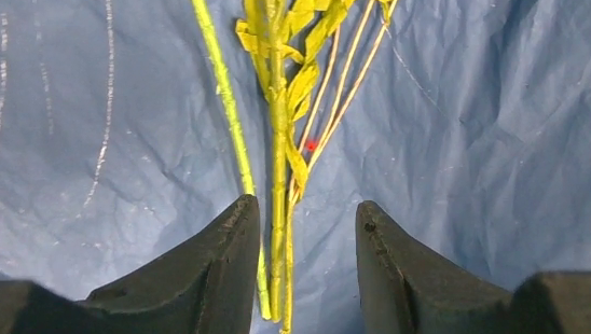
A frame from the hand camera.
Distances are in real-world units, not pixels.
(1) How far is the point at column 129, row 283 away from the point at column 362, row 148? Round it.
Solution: 0.19 m.
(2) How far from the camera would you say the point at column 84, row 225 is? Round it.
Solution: 0.19 m.
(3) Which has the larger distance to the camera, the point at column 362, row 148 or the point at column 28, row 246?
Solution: The point at column 362, row 148.
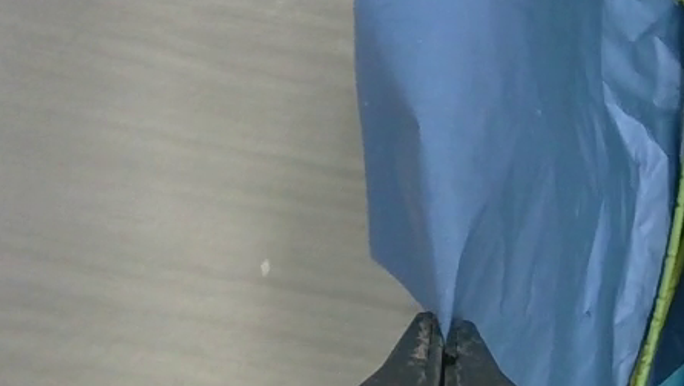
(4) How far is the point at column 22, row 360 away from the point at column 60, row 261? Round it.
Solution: 0.06 m.
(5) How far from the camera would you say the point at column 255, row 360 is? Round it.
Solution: 0.36 m.
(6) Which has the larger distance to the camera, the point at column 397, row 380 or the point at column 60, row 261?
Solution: The point at column 60, row 261.
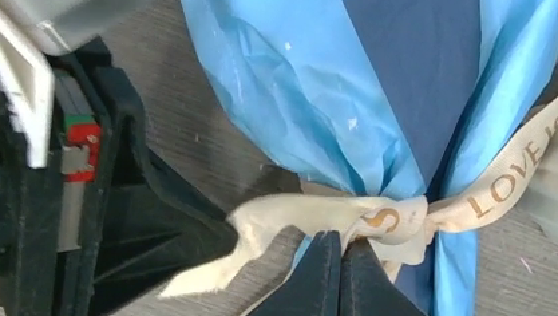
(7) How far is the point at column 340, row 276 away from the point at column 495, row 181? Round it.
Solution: 0.11 m.
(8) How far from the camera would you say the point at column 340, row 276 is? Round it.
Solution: 0.11 m.
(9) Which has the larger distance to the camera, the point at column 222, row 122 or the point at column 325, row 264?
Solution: The point at column 222, row 122.
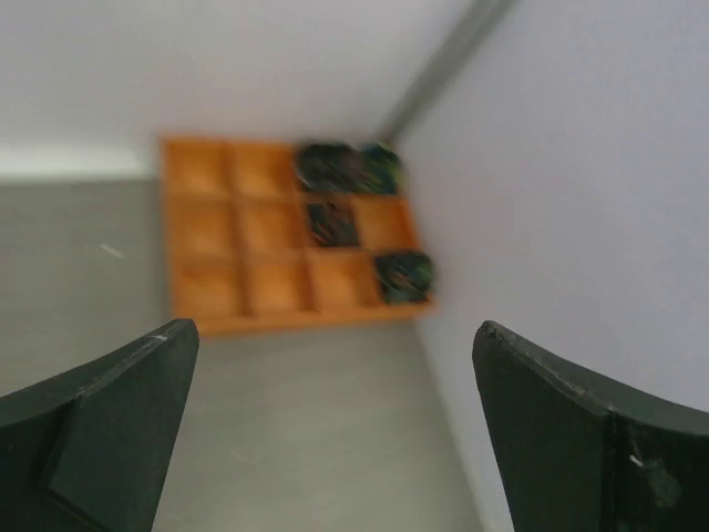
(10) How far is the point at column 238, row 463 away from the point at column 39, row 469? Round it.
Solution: 0.50 m.
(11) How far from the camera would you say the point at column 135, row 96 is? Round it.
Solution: 0.53 m.
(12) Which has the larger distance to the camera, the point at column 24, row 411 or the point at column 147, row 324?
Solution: The point at column 147, row 324.
